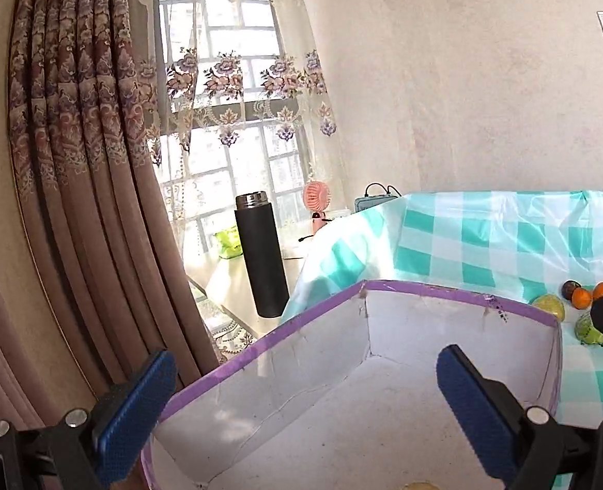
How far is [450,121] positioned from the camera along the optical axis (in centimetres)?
101.9

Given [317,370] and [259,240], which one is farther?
[259,240]

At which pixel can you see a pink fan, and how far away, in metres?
[317,197], 0.901 metres

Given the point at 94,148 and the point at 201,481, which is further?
the point at 94,148

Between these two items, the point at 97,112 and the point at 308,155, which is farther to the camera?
the point at 308,155

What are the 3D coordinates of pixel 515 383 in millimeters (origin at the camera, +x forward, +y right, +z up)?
(265, 234, -148)

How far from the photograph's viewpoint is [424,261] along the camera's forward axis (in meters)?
0.50

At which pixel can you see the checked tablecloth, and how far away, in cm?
(541,242), 46.5 cm

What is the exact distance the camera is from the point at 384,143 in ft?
3.39

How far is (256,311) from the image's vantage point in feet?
1.87

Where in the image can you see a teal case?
[373, 202]

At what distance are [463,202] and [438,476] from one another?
0.49 meters

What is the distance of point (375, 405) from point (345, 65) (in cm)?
111.4

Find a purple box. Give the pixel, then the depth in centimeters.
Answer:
[438, 291], 32.7 centimeters

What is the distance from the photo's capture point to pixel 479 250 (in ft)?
1.69

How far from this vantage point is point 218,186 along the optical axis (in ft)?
3.78

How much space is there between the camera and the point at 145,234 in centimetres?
68.7

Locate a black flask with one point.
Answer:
[262, 257]

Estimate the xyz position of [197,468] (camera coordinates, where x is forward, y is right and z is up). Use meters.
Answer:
(0.245, -0.105, -0.219)

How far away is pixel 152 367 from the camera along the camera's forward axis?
3.48 inches

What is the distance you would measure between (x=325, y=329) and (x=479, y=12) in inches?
44.46

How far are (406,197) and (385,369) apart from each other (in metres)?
0.37
